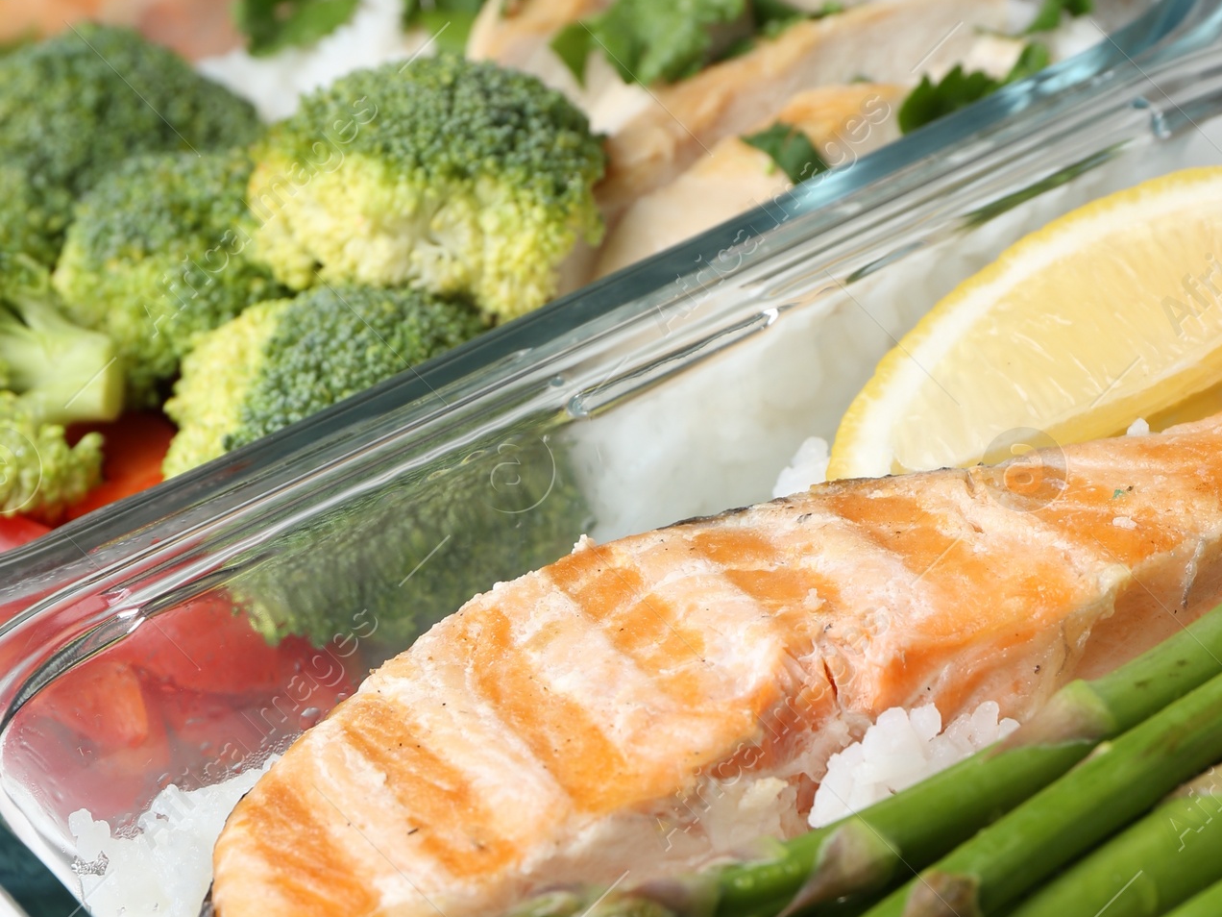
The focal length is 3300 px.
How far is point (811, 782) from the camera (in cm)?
35.5
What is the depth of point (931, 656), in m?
0.355
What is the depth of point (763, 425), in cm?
40.4
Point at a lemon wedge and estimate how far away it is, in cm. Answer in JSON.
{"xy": [1133, 309], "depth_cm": 39.1}
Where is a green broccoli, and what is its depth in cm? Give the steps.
Pixel: (431, 183)
Opposite edges: (252, 183), (598, 179)
Size in the image = sqrt((598 - 252)^2 + (183 - 179)^2) = 346 px
Actual size: about 4.6 cm
Distance from the camera = focal length * actual size / size in the image = 3300 * 4.6 / 346 = 43.9 cm
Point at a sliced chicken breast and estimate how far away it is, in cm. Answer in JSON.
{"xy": [794, 75], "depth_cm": 46.0}
